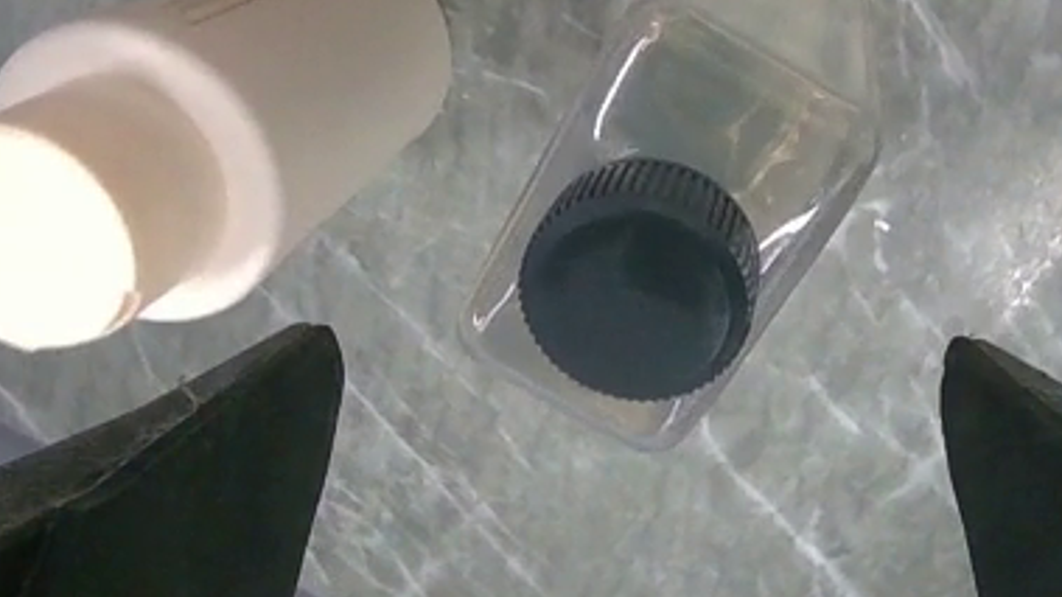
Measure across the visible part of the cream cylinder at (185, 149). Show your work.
Actual size ≈ 6.8 cm
Opposite edges: (134, 4), (240, 302)
Apparent size = sqrt((240 - 134)^2 + (302 - 4)^2) = 316 px
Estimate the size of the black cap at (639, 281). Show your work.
Actual size ≈ 3.7 cm
Opposite edges: (602, 395), (679, 163)
Apparent size = sqrt((679 - 602)^2 + (395 - 163)^2) = 244 px
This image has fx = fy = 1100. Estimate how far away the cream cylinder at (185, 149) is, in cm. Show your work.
Distance = focal length * actual size / apparent size = 1100 * 6.8 / 316 = 23.7 cm
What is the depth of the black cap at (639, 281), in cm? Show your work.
Distance = focal length * actual size / apparent size = 1100 * 3.7 / 244 = 16.7 cm
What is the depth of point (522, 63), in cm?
33.9
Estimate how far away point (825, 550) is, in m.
0.393
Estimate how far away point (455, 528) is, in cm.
41.6
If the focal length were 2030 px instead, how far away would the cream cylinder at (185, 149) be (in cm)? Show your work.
Distance = focal length * actual size / apparent size = 2030 * 6.8 / 316 = 43.7 cm
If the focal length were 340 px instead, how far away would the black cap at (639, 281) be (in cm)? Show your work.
Distance = focal length * actual size / apparent size = 340 * 3.7 / 244 = 5.2 cm
